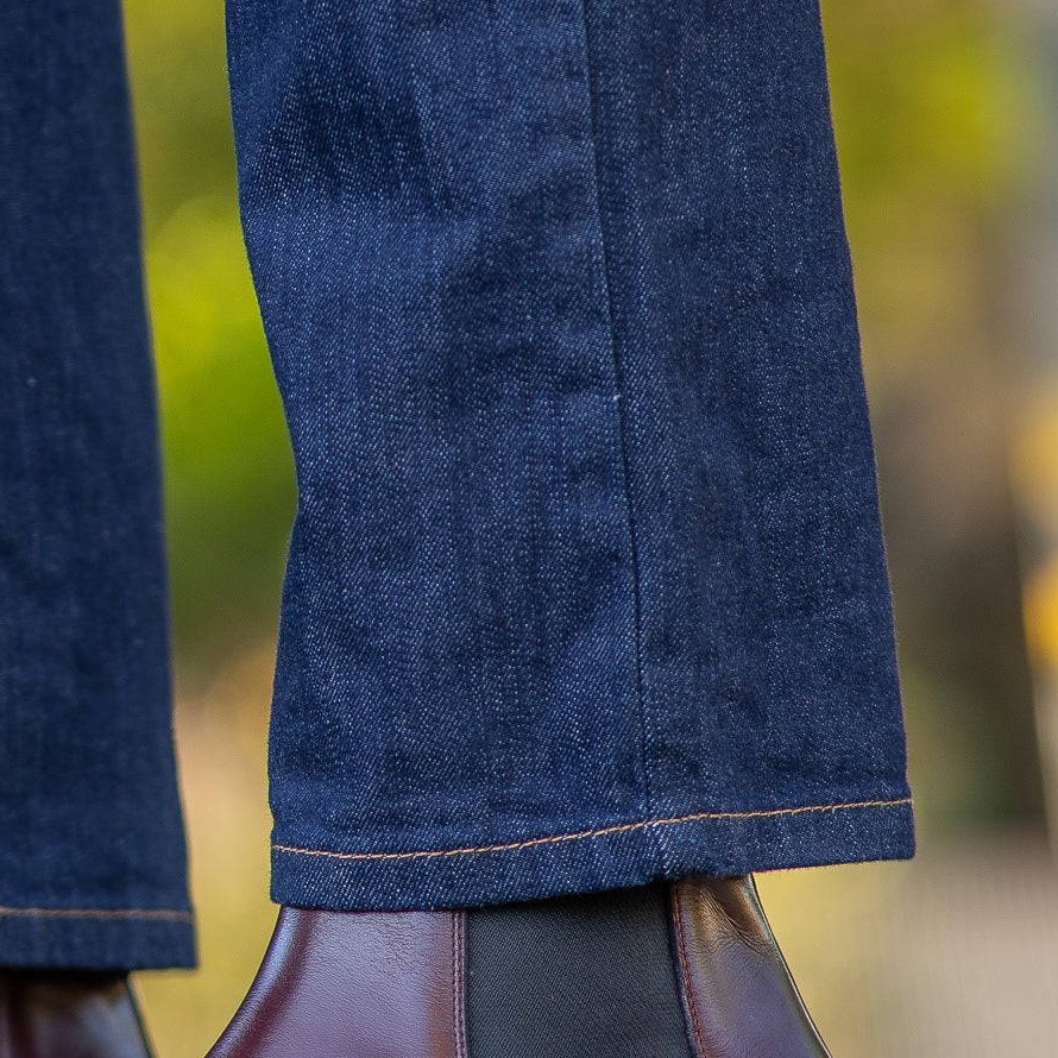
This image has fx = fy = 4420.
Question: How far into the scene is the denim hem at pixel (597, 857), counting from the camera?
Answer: 100.7 cm

